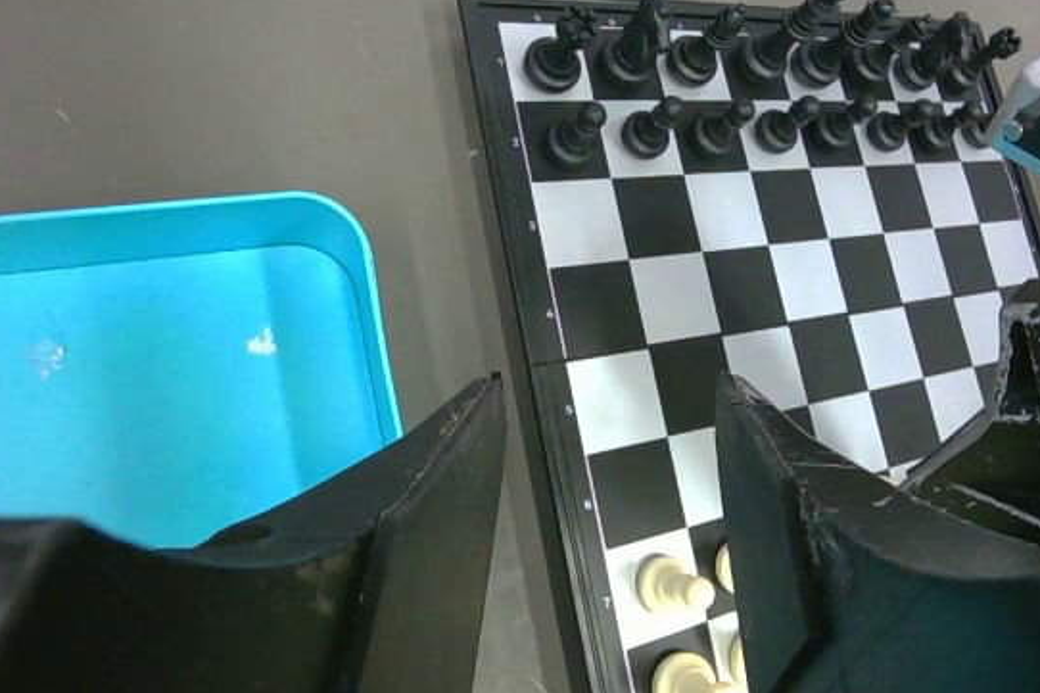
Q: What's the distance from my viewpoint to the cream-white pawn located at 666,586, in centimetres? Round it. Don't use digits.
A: Twenty-seven centimetres
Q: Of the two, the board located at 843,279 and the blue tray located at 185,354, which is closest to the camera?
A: The blue tray
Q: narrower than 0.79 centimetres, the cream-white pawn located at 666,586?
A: No
